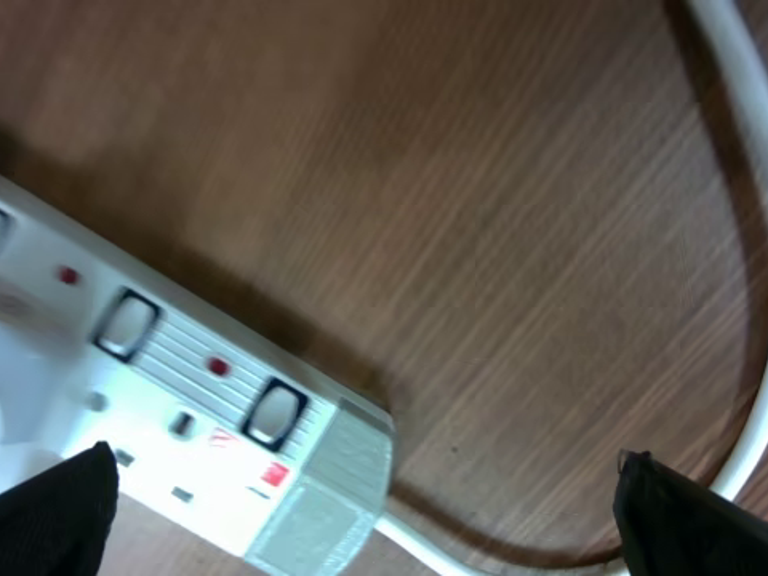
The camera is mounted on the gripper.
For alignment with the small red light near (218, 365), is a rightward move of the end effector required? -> No.
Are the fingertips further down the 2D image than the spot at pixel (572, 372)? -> Yes.
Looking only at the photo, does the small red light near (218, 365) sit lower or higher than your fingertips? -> Higher.
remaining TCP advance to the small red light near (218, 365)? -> Approximately 67 millimeters.
